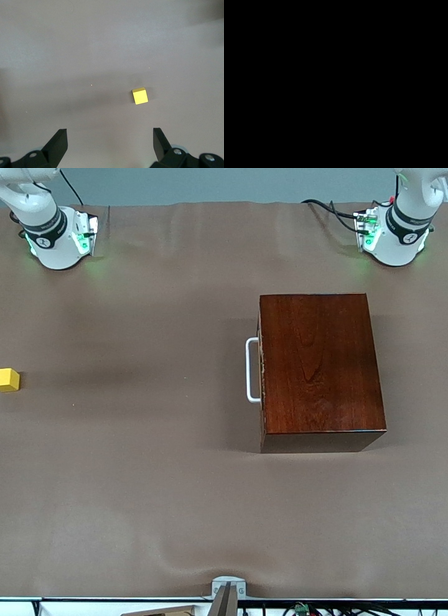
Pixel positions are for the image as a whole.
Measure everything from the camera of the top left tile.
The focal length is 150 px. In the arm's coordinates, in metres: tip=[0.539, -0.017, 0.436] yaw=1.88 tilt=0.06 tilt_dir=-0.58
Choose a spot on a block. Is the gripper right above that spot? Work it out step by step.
Block: at (140, 96)
Where the gripper would land: (121, 75)
Gap right in the image ≈ 0.072 m
Gap up in the image ≈ -0.072 m
Image right, in the arm's axes = (cos(yaw), sin(yaw)) = (cos(1.88), sin(1.88)) = (-0.304, 0.953)
Image up, in the arm's axes = (-sin(yaw), cos(yaw)) = (-0.953, -0.304)
Move = gap right × image right + gap up × image up = 0.072 × (-0.304, 0.953) + (-0.072) × (-0.953, -0.304) = (0.047, 0.091) m
Goal = tip + move = (0.539, -0.017) + (0.047, 0.091) = (0.586, 0.074) m
Length of the move = √(0.047² + 0.091²) = 0.102 m
Lined up (within 0.02 m)? 0.102 ≥ 0.02, so no
